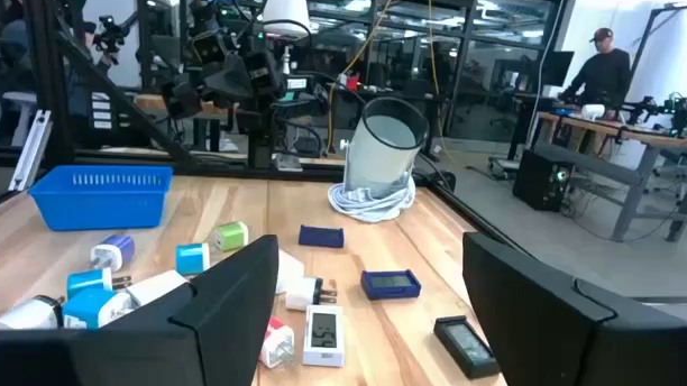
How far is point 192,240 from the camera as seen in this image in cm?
48.0

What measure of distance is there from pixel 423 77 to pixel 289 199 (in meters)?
4.28

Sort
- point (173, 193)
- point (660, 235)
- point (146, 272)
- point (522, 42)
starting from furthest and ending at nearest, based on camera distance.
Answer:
1. point (522, 42)
2. point (660, 235)
3. point (173, 193)
4. point (146, 272)

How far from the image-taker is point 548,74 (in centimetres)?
372.9

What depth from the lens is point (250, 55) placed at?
1.685ft

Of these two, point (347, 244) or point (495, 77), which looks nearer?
point (347, 244)

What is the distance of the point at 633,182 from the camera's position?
284.4 cm

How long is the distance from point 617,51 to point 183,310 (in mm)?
4420

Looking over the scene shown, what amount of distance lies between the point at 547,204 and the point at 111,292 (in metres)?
3.59

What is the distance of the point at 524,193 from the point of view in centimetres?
345.2

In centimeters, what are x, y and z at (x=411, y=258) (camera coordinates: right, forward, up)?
(9.4, 50.6, -9.1)

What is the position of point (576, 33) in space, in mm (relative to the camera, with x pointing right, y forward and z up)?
(2499, 3885, 1715)

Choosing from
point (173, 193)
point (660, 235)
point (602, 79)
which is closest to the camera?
point (173, 193)

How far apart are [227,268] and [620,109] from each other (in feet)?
14.06

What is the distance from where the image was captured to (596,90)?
3417 millimetres

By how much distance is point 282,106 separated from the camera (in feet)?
2.43

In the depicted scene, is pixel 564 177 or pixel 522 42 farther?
pixel 522 42

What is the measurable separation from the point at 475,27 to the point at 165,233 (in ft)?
15.66

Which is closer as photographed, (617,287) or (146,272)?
(146,272)

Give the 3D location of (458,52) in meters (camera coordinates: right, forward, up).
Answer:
(1.416, 4.487, 1.733)

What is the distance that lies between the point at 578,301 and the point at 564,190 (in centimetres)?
373.9

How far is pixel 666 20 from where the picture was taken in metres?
3.34

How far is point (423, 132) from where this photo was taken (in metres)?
0.58
